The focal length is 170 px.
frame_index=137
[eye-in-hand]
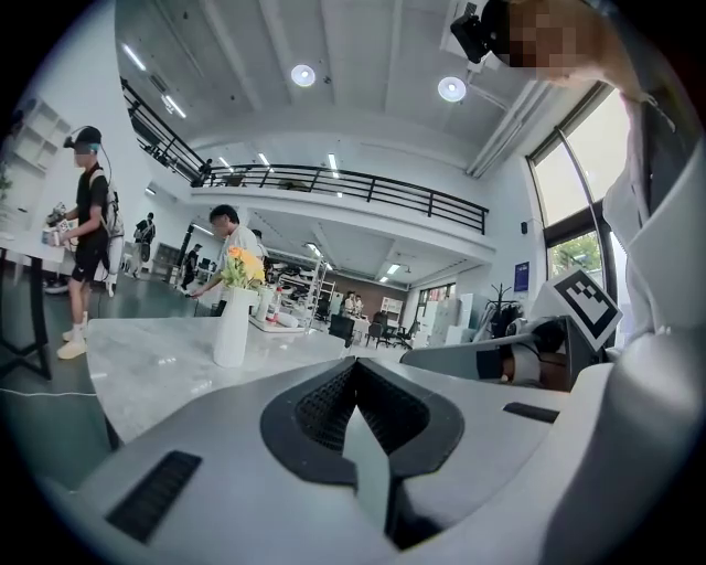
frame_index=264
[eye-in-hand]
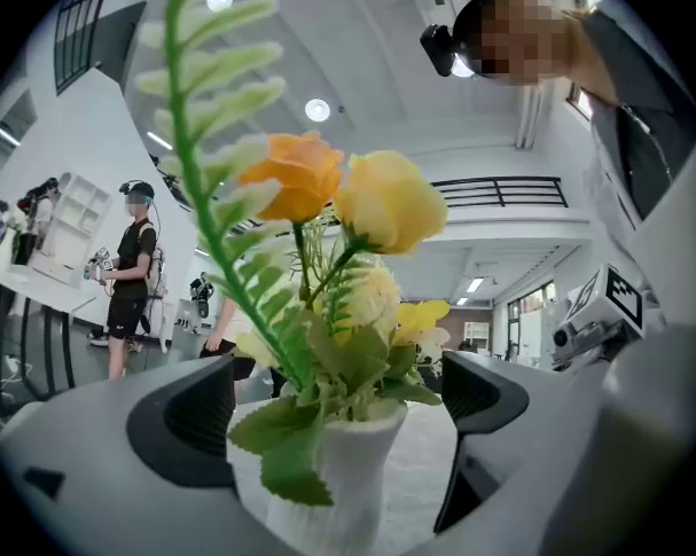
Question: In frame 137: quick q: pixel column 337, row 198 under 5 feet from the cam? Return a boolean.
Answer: False

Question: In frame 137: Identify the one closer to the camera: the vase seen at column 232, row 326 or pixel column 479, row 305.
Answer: The vase seen at column 232, row 326.

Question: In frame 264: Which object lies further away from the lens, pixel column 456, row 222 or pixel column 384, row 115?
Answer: Pixel column 384, row 115.

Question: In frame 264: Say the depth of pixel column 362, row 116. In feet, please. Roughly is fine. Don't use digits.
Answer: Twelve feet.

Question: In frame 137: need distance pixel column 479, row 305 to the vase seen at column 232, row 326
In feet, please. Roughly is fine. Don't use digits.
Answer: Twelve feet.

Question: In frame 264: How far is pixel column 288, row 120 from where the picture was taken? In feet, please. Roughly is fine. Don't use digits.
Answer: Thirteen feet.

